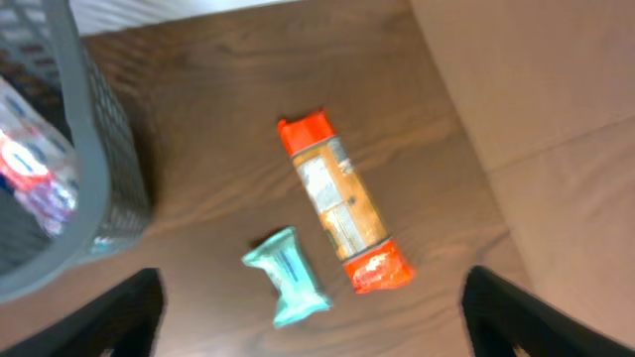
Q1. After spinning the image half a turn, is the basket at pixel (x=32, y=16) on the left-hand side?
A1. No

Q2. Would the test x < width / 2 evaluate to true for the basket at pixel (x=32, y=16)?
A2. Yes

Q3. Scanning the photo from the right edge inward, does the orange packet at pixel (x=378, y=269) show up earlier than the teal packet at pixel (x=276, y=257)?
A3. Yes

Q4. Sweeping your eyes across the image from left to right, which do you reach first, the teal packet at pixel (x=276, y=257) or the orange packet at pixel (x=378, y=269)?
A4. The teal packet

